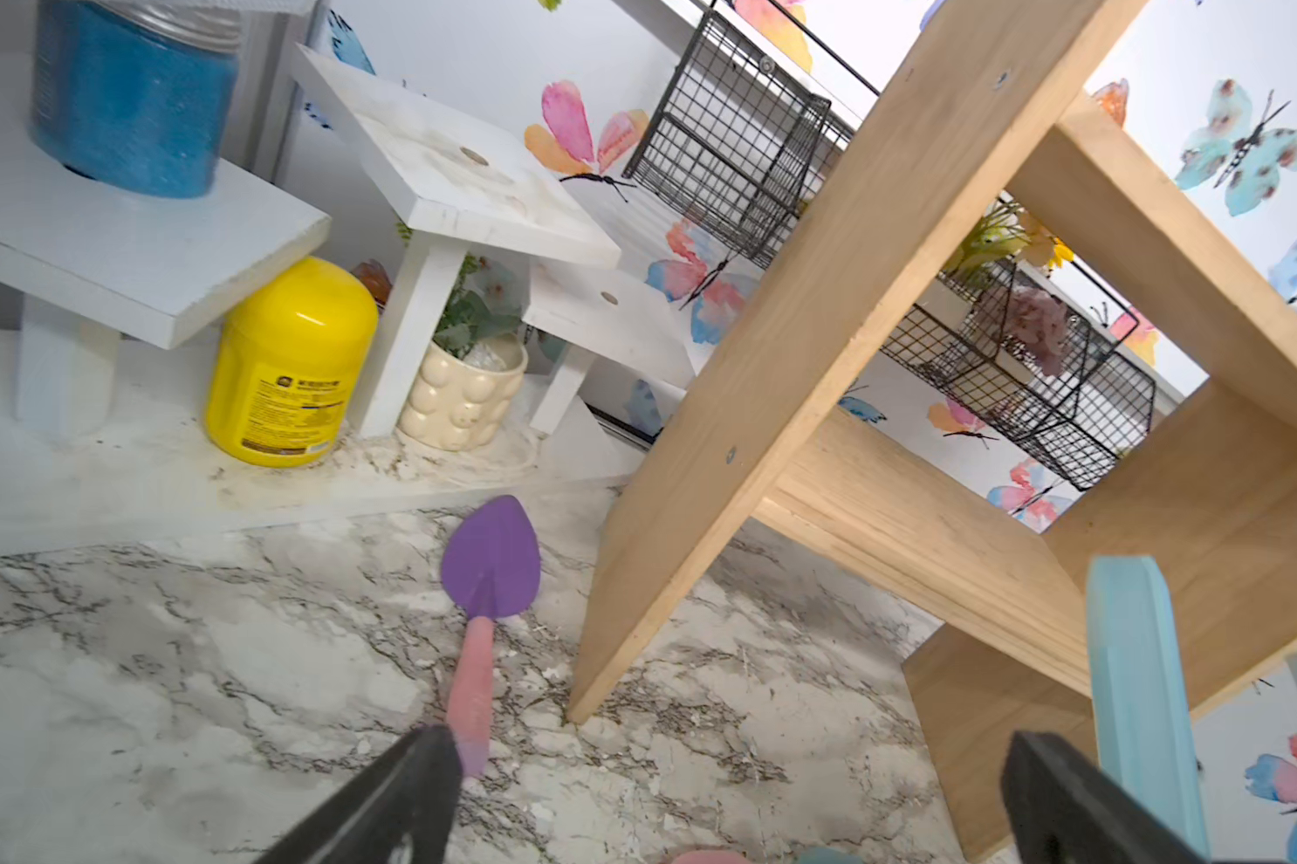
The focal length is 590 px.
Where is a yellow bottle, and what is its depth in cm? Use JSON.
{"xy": [300, 331], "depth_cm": 33.6}
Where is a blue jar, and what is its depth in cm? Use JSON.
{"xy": [138, 69], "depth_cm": 25.3}
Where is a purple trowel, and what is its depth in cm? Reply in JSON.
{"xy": [492, 563], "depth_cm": 43.9}
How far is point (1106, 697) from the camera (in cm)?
20.0
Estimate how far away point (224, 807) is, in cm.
26.7
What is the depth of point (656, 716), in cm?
43.6
